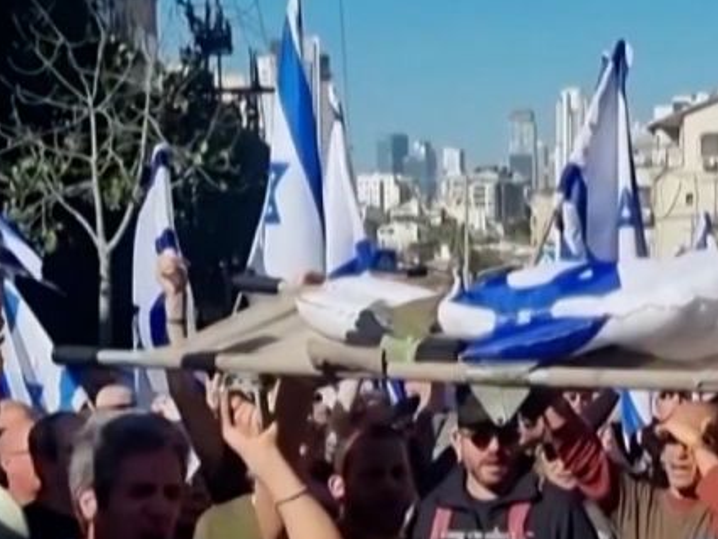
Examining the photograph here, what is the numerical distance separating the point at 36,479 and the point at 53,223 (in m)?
32.9

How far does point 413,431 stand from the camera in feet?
25.0

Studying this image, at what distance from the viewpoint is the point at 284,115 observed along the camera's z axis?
32.0ft

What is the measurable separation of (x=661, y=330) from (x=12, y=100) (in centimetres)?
3755

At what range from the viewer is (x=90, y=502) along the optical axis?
16.4ft

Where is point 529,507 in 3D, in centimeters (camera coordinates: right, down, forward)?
(49, 68, 664)

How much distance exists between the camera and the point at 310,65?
1054 cm

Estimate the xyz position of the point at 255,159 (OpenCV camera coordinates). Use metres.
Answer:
(-2.14, -2.29, 48.90)

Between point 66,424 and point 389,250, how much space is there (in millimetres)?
3239

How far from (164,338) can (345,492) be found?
454 cm

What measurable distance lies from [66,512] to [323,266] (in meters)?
3.06

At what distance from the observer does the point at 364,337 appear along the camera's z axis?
13.6ft

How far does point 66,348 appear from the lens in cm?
477

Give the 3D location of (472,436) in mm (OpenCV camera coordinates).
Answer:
(328, 486, 6731)

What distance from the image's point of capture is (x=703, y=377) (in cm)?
365

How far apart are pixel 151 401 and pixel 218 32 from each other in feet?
105

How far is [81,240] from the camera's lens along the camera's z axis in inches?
1708

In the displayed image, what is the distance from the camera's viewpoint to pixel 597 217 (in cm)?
1025
